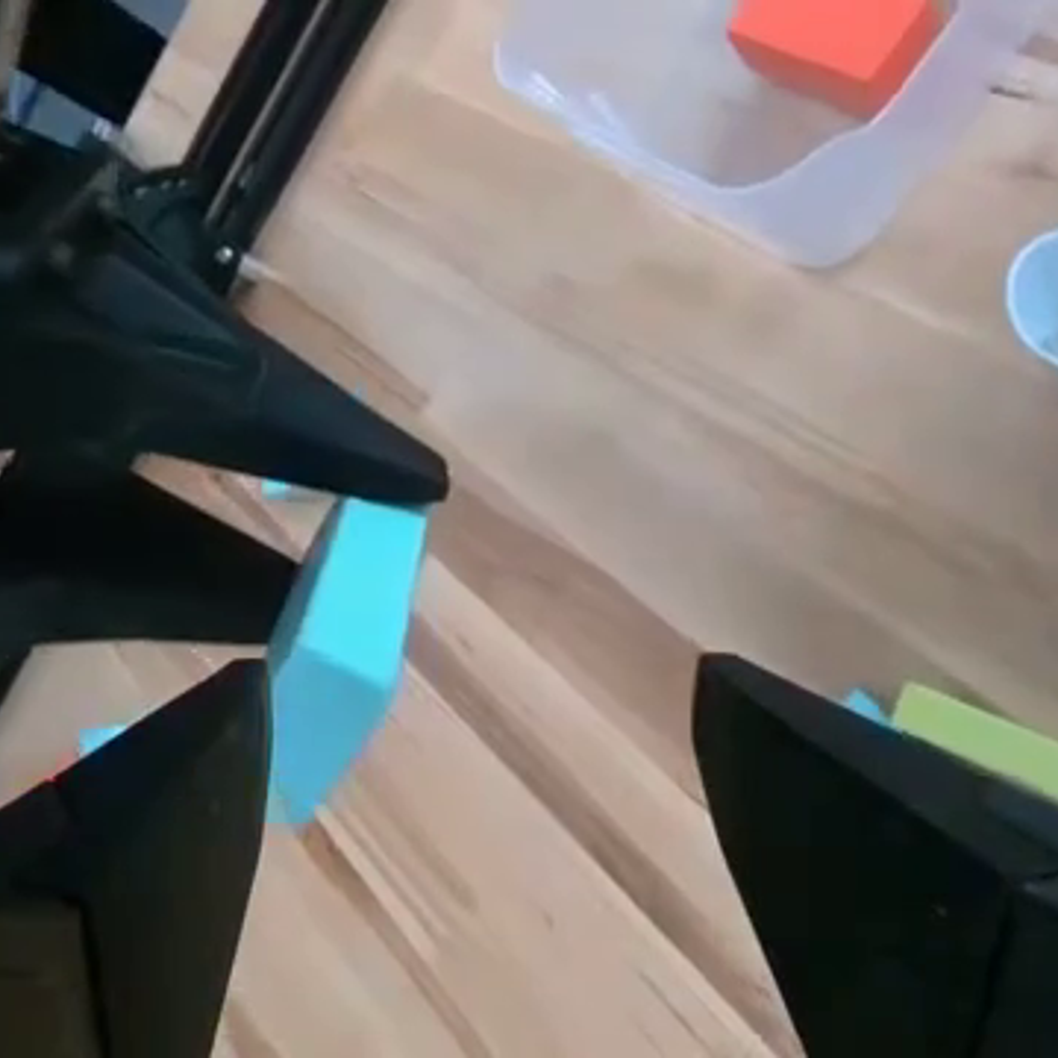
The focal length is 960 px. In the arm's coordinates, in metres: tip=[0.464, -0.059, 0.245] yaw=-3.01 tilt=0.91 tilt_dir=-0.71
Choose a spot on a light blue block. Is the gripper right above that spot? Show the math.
Light blue block: at (336, 650)
Spot straight below the gripper: (962, 755)
Error right in the picture ≈ -0.023 m
Error up in the picture ≈ 0.006 m
Picture right, in the arm's axes = (cos(yaw), sin(yaw)) = (cos(-3.01), sin(-3.01)) = (-0.991, -0.131)
Picture up, in the arm's axes = (-sin(yaw), cos(yaw)) = (0.131, -0.991)
Move = error right × picture right + error up × picture up = -0.023 × (-0.991, -0.131) + 0.006 × (0.131, -0.991) = (0.024, -0.003) m
Target = tip + move = (0.464, -0.059) + (0.024, -0.003) = (0.488, -0.062) m
Length of the move = √(0.024² + (-0.003)²) = 0.024 m
Lined up (within 0.02 m)? 0.024 ≥ 0.02, so no
